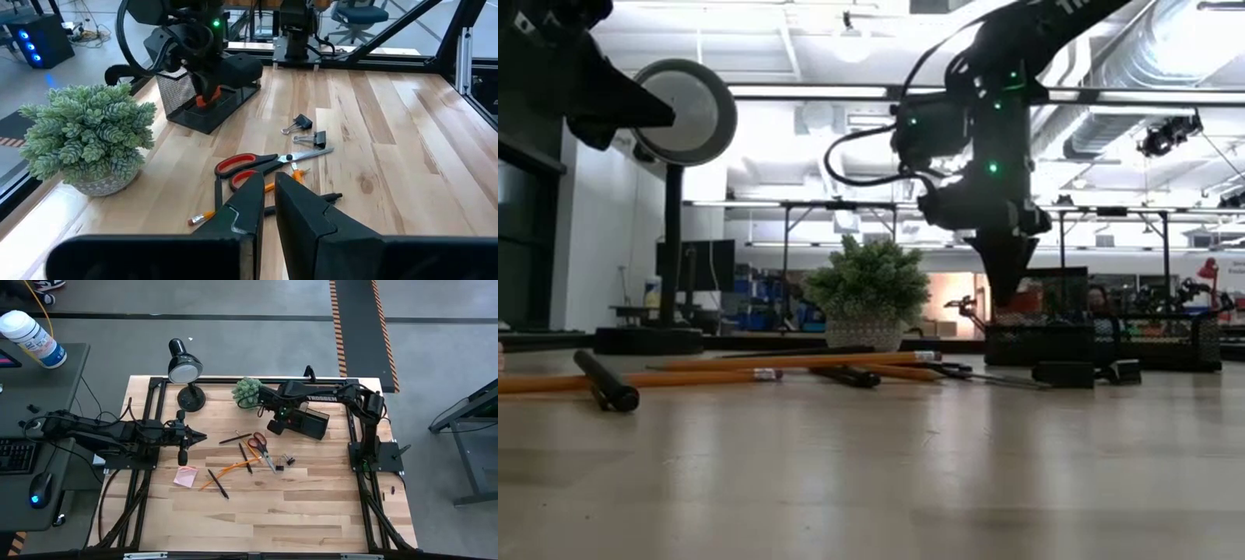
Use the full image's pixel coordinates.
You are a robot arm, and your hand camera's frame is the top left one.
Which side of the fingers is the short orange pen-like stick at (204,99) on, and how far over? left: 10.0 cm
How far back from the lens is the short orange pen-like stick at (204,99)? around 47.9 cm
